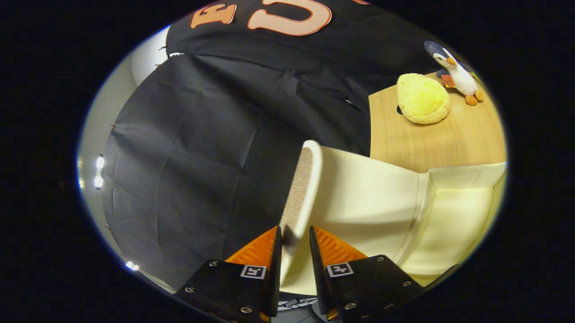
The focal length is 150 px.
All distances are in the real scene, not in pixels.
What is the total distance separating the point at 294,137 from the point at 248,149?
232 millimetres

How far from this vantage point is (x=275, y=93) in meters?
0.66

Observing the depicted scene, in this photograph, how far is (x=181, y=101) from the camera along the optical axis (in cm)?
51.4

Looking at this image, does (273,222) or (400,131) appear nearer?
(400,131)

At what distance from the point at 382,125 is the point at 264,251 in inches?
19.99

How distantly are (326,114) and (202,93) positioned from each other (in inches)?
26.10

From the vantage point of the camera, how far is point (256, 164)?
63.3 cm

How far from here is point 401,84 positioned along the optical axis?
245 millimetres

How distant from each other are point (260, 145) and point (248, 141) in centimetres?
5.8

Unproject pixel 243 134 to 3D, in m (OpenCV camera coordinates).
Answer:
(-0.219, -0.166, 0.617)

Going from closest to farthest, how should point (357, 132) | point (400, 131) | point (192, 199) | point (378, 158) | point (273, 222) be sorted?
1. point (400, 131)
2. point (378, 158)
3. point (192, 199)
4. point (273, 222)
5. point (357, 132)

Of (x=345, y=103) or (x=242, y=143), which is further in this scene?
(x=345, y=103)

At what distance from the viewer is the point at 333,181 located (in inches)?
5.83

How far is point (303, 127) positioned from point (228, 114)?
1.243 feet

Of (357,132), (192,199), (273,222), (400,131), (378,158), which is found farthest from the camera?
(357,132)

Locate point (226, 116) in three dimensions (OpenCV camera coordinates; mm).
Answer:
(-302, -268, 593)

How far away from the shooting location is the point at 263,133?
0.65 m

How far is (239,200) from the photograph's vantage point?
599mm

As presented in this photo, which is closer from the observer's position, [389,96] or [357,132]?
[389,96]

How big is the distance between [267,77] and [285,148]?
442 millimetres

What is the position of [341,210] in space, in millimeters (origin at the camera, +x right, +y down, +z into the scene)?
(54, 54, 149)

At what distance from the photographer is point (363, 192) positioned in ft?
0.52

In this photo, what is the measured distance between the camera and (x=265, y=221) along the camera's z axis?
2.069ft
